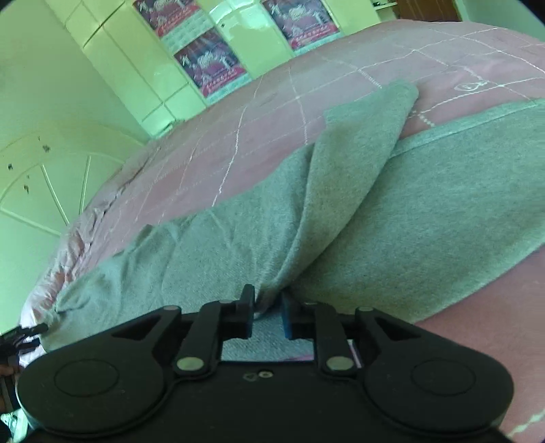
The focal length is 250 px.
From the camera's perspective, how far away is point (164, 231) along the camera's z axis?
330 millimetres

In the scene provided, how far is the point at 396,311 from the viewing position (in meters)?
0.118

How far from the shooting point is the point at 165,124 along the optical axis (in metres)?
1.758

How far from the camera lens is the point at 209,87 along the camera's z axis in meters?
1.580

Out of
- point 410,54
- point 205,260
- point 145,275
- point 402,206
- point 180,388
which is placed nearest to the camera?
point 180,388

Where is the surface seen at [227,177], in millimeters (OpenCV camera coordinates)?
(-61, -85, 380)

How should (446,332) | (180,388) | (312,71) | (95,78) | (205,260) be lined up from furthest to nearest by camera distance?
(95,78) → (312,71) → (205,260) → (446,332) → (180,388)

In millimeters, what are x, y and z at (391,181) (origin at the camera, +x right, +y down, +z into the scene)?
(92, -38, 173)

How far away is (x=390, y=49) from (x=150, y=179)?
0.736 meters

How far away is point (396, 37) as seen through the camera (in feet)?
1.631

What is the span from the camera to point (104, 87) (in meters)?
1.423

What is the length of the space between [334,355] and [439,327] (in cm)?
8.3

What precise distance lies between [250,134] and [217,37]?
1.446 m

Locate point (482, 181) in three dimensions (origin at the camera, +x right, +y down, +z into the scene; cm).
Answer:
(14.5, -3.5, 12.5)

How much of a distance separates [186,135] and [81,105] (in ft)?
3.448

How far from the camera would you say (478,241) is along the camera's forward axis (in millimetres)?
108

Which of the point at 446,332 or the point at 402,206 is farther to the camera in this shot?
the point at 402,206

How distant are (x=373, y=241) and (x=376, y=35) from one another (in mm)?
893

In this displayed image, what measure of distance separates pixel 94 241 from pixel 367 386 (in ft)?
2.849

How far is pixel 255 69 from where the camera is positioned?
1.498m

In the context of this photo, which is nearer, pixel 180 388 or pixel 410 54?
pixel 180 388

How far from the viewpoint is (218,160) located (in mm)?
465

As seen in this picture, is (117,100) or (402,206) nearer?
(402,206)
